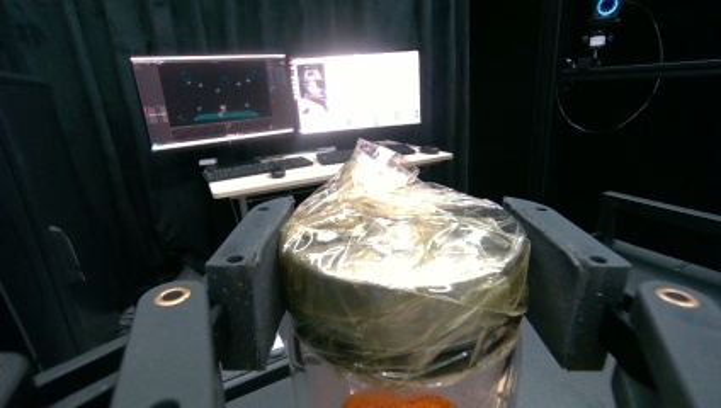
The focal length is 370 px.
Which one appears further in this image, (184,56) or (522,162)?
(184,56)

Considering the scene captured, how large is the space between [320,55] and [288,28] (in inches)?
12.12

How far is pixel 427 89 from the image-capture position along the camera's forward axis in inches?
90.52

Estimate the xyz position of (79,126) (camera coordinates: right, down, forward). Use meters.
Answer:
(-1.313, -0.364, 1.708)

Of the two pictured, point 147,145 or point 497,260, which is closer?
point 497,260

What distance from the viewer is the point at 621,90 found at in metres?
1.155

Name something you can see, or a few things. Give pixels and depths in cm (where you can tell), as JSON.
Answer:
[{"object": "glass jar", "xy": [400, 237]}, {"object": "desk", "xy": [266, 182], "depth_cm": 149.5}]

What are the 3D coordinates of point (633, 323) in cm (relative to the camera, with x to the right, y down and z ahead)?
(4.7, 2.1, 6.3)

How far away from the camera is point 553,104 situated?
4.226ft

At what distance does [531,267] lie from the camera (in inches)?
3.39

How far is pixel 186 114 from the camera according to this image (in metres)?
1.721

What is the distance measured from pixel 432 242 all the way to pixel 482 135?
1.346 m

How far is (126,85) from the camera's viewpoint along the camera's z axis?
1765 millimetres

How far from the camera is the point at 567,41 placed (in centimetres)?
123.4

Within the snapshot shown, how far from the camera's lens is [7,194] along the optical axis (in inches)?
40.55

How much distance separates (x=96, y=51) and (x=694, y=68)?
2255 mm

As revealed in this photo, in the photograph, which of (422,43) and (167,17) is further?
(422,43)

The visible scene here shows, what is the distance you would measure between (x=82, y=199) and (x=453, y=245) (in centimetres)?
207.0
